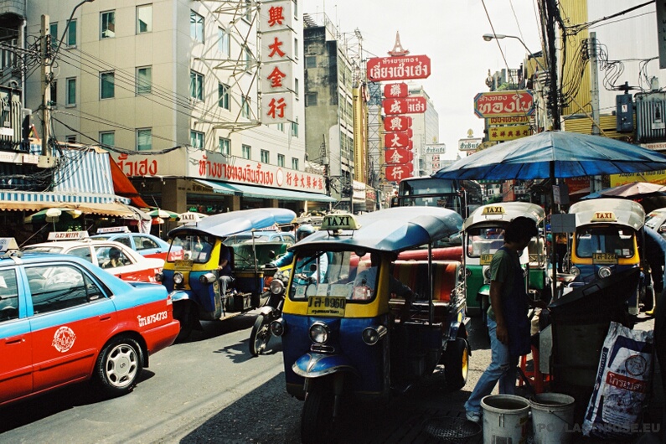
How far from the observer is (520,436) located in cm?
408

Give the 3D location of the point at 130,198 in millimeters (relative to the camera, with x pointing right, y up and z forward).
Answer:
(-8505, 967, 21281)

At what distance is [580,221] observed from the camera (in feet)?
33.3

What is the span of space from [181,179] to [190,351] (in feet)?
51.6

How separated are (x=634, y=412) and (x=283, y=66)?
23677mm

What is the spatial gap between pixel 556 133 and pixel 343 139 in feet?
150

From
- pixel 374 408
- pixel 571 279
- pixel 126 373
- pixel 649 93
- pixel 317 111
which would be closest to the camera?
pixel 374 408

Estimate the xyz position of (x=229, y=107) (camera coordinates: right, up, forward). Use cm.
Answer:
(-568, 630, 2797)

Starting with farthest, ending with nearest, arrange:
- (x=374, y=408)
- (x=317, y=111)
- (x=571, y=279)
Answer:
1. (x=317, y=111)
2. (x=571, y=279)
3. (x=374, y=408)

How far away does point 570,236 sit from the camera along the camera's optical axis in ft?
37.8

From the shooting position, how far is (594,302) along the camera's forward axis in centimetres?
466

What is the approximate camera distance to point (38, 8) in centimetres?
2569

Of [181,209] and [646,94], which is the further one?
[181,209]

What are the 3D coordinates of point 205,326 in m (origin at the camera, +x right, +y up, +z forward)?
(-2.59, -2.12, 10.30)

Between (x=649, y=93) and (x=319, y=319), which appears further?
(x=649, y=93)

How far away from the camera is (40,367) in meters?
5.11

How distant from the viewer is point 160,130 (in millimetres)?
23672

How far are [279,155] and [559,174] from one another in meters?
28.1

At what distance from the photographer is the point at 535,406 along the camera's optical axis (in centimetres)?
419

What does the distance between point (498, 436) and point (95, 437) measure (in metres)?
3.74

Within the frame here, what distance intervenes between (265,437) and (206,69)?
2389 cm

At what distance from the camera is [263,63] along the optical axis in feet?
84.0

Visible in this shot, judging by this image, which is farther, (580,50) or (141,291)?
(580,50)
